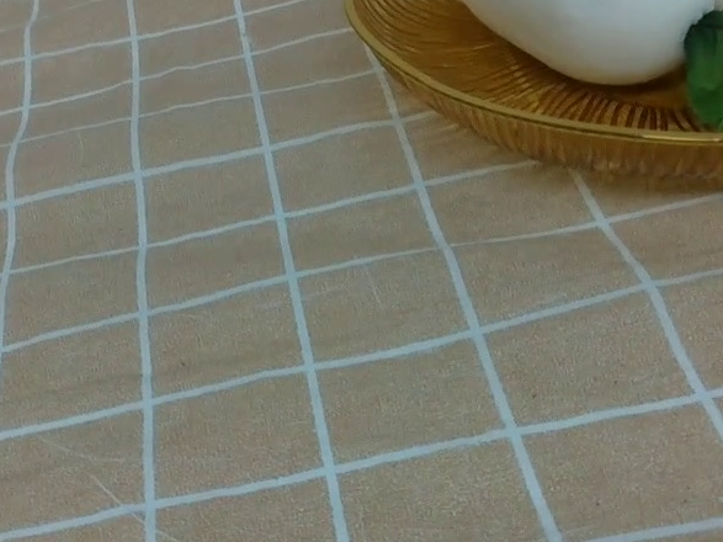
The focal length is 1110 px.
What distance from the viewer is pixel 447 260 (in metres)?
0.343

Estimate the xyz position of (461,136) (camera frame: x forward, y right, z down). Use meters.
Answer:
(0.397, 0.034, -0.047)

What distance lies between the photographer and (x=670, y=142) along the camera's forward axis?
320 mm

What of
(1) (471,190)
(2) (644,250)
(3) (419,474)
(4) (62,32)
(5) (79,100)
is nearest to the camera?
(3) (419,474)

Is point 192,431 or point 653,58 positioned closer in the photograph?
point 192,431

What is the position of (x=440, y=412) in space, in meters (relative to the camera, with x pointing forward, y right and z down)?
(0.296, 0.021, 0.038)

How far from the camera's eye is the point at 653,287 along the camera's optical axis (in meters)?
0.322

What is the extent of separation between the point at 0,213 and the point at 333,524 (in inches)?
7.85

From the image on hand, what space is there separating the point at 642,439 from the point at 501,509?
0.133ft

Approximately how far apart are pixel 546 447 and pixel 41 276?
18.2 cm

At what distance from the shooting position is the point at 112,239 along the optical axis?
0.380 meters

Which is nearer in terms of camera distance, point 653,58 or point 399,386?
point 399,386

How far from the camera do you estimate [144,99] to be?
45.0 centimetres

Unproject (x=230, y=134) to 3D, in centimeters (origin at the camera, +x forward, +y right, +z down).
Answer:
(42.0, -4.9, -5.1)

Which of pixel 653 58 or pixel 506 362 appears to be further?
pixel 653 58

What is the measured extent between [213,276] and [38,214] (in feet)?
0.275

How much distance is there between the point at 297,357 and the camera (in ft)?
1.052

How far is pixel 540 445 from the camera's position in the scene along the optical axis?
0.931ft

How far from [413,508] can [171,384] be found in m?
0.086

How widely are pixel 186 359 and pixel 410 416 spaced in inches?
2.85

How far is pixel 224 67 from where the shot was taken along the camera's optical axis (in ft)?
1.518

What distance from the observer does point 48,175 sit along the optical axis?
0.416 meters

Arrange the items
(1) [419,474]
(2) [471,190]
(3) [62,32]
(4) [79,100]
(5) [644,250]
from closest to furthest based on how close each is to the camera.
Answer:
1. (1) [419,474]
2. (5) [644,250]
3. (2) [471,190]
4. (4) [79,100]
5. (3) [62,32]
